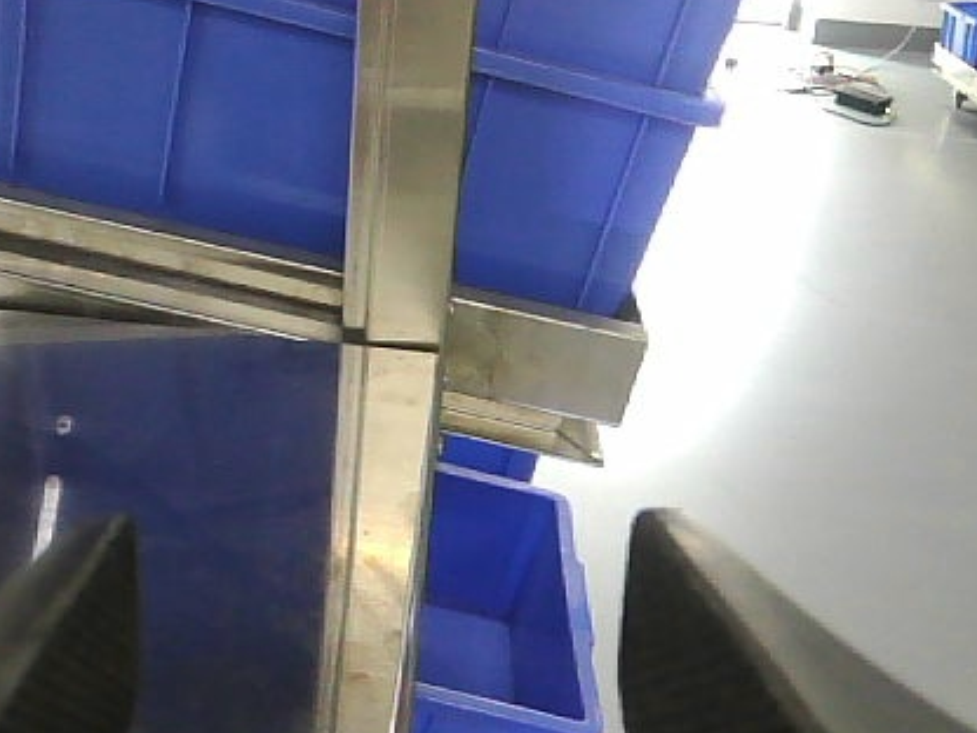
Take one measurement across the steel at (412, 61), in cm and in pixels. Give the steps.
Actual size ≈ 6.1 cm
Edge pixels: (358, 58), (468, 65)
Apparent size = √((468 - 358)² + (65 - 58)²) = 110 px
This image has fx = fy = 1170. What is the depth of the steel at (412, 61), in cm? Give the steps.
Distance = focal length · actual size / apparent size = 1170 · 6.1 / 110 = 64.9 cm
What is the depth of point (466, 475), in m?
1.383
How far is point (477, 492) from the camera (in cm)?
138.3
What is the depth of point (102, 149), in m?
0.782
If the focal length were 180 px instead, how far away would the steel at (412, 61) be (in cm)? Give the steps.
Distance = focal length · actual size / apparent size = 180 · 6.1 / 110 = 10.0 cm
